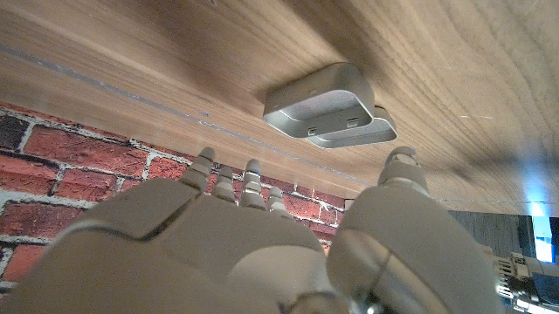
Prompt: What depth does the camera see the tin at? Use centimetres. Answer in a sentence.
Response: The tin sits about 18.9 cm away.

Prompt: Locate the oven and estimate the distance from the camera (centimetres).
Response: This image doesn't seem to have an oven in it.

